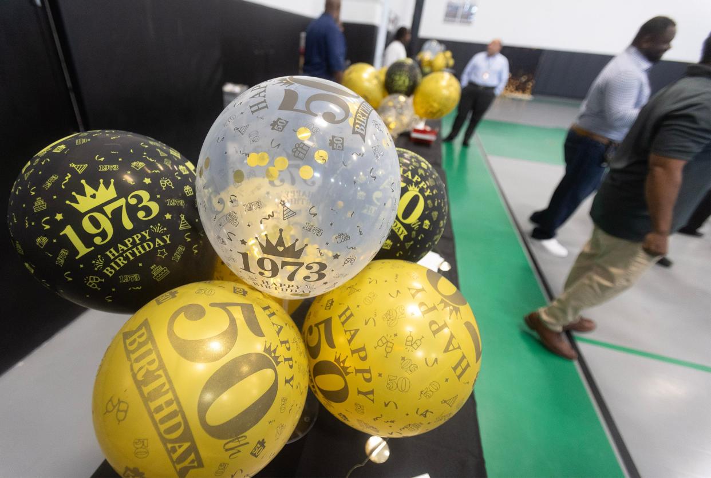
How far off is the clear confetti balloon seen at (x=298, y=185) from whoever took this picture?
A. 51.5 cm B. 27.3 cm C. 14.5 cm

A

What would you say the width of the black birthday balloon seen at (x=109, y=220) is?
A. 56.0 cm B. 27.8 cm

B

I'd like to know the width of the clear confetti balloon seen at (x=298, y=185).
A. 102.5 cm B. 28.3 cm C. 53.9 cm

B

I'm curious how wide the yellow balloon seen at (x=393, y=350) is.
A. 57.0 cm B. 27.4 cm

B

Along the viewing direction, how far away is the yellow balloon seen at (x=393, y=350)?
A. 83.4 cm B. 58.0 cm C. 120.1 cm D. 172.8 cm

B

